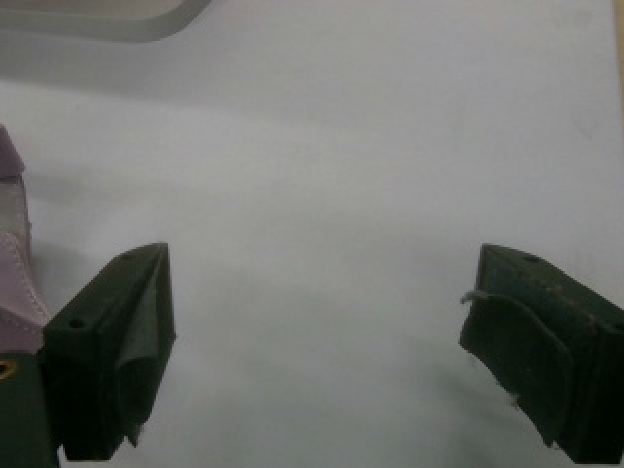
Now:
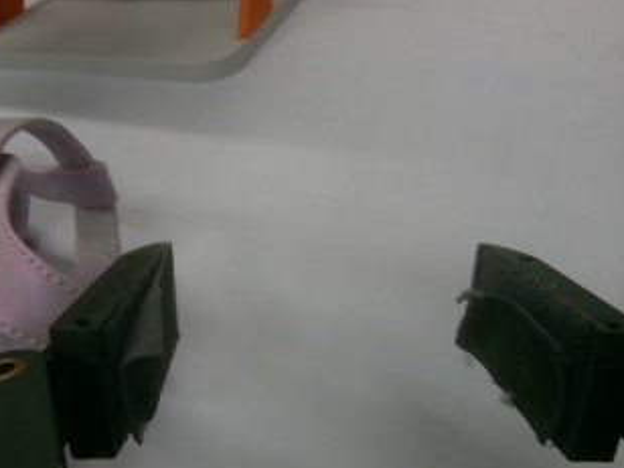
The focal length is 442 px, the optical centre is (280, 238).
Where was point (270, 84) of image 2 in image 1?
[213, 45]
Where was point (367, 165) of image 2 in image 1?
[314, 134]
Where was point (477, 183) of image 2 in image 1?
[428, 155]
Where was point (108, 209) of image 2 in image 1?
[13, 180]
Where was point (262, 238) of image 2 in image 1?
[196, 213]
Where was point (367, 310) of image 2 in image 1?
[308, 293]
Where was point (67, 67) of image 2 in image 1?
out of view
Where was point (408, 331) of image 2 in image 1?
[351, 315]
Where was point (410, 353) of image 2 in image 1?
[352, 339]
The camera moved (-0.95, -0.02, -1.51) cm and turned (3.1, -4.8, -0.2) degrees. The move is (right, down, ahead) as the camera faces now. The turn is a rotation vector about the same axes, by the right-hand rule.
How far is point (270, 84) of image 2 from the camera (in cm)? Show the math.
Same point in image 1: (213, 45)
Lens distortion: small
Without the rotation = (213, 45) rotated by (-3.1, 4.8, 0.2) degrees = (252, 74)
Shift in x = 252 − 270 = -18 px
Pixels from centre = 252 − 280 = -28 px
Depth = (focal length × move right − pixels from centre × move ahead) / shift = (442 × (-0.95) − (-28) × (-1.51)) / (-18) = (-419.9 − 42.28) / (-18) = -462.18 / (-18) = 25.7 cm
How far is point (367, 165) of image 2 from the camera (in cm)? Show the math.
Same point in image 1: (314, 134)
Lens distortion: small
Without the rotation = (314, 134) rotated by (-3.1, 4.8, 0.2) degrees = (351, 158)
Shift in x = 351 − 367 = -16 px
Pixels from centre = 351 − 280 = 71 px
Depth = (focal length × move right − pixels from centre × move ahead) / shift = (442 × (-0.95) − 71 × (-1.51)) / (-16) = (-419.9 − (-107.21)) / (-16) = -312.69 / (-16) = 19.5 cm
